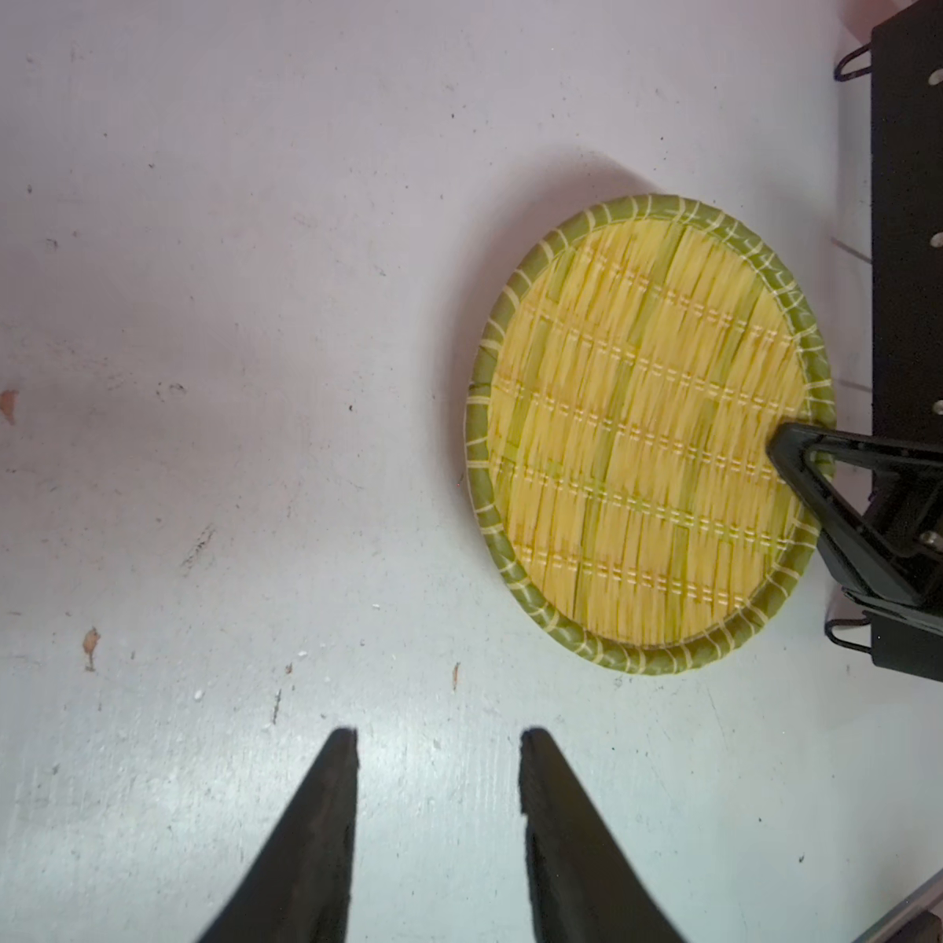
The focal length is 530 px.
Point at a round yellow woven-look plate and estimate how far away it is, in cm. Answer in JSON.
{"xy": [651, 355], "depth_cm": 22.5}
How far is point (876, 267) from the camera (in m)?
0.340
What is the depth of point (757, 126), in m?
0.320
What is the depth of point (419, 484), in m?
0.196
